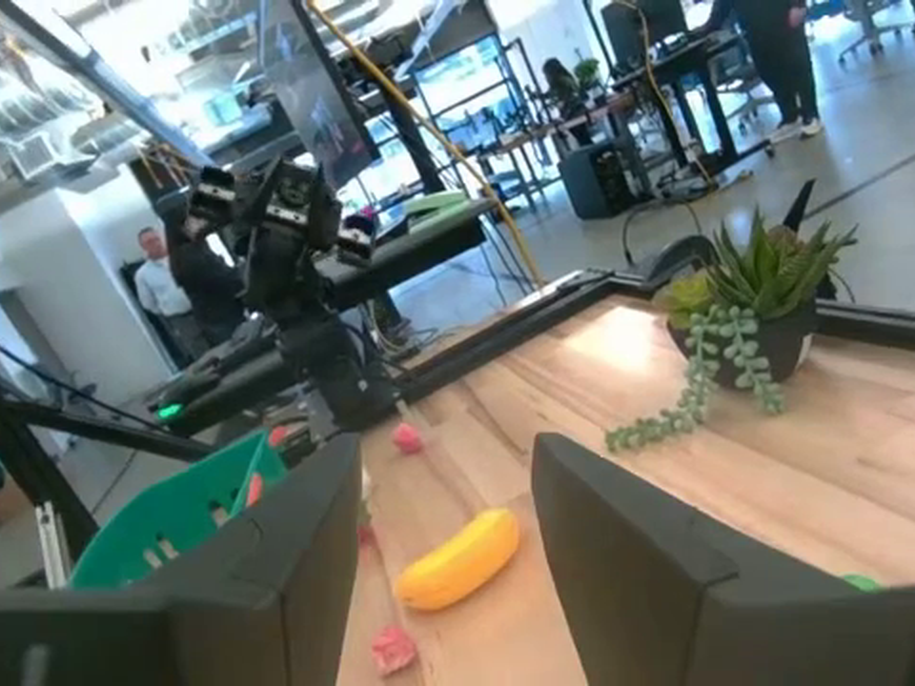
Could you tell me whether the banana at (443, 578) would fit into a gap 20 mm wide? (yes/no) no
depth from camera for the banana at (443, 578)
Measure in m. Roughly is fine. roughly 0.39 m
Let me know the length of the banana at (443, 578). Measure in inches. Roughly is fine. roughly 4 in
